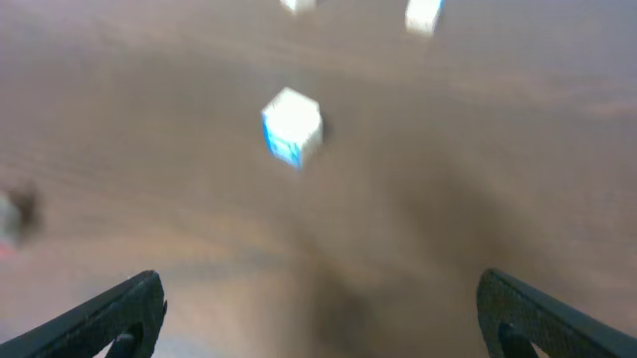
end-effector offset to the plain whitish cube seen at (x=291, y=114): Left by 0.018 m / up by 0.017 m / forward by 0.153 m
